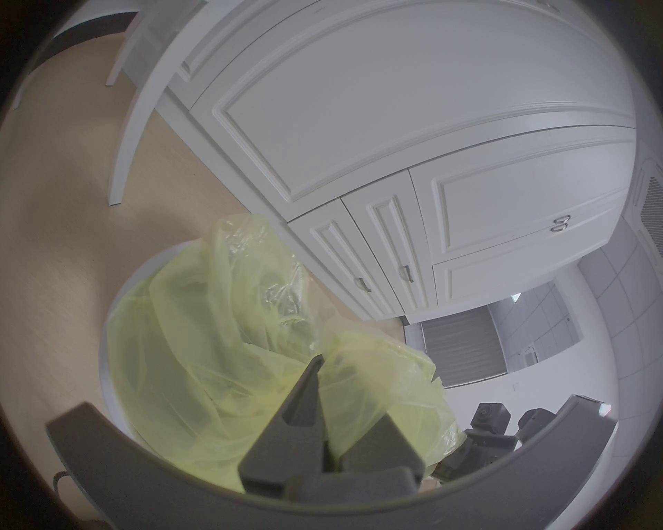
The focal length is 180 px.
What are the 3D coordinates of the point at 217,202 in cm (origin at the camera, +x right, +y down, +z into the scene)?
(-30.2, -16.9, 41.2)

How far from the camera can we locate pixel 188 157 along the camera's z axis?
342 millimetres

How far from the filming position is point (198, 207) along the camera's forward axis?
35.7cm

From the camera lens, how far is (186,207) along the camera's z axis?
32.8 cm

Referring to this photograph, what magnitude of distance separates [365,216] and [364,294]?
42.6cm

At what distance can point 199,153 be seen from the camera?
0.359m

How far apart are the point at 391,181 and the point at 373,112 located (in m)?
0.164

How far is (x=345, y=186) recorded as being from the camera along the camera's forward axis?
0.424m

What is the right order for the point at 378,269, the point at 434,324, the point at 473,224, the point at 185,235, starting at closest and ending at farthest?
1. the point at 185,235
2. the point at 473,224
3. the point at 378,269
4. the point at 434,324

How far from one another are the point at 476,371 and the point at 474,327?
1.527m

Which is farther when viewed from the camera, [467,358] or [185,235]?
[467,358]

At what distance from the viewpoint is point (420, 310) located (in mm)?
900

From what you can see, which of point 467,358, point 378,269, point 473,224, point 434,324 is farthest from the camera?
point 434,324

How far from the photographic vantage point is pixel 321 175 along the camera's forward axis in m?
0.404

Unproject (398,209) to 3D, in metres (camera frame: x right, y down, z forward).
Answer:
(0.184, -0.152, 0.457)

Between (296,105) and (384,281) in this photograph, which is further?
(384,281)

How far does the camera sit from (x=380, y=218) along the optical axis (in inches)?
19.18

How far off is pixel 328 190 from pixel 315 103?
0.207 m

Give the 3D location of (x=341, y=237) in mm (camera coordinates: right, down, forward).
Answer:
(33, -89, 556)

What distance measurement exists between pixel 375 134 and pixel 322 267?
1.574 feet

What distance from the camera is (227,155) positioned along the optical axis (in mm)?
370

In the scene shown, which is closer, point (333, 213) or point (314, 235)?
point (333, 213)

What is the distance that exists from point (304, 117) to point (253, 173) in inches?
7.48
